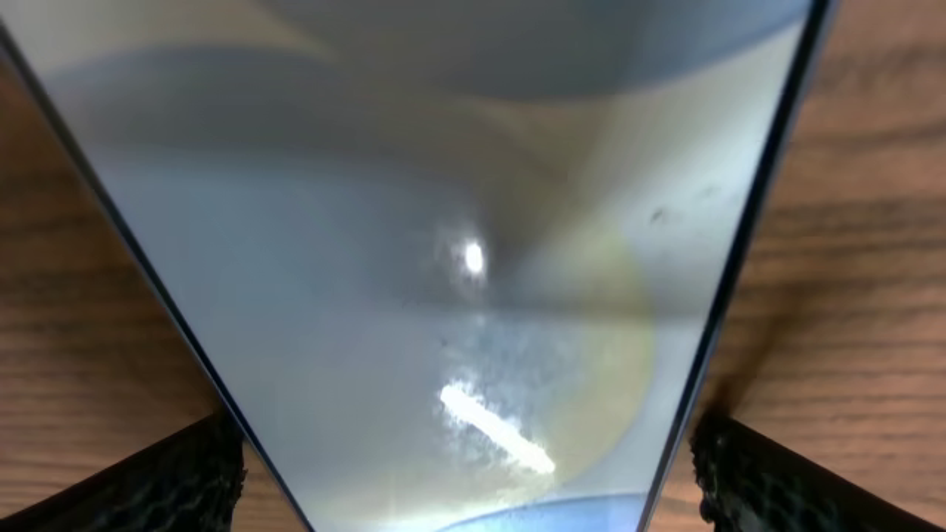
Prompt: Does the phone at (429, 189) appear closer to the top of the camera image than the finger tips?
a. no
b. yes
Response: b

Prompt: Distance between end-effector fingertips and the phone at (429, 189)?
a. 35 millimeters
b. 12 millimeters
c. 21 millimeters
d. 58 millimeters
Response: d

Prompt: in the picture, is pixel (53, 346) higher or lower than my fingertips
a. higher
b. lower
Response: a

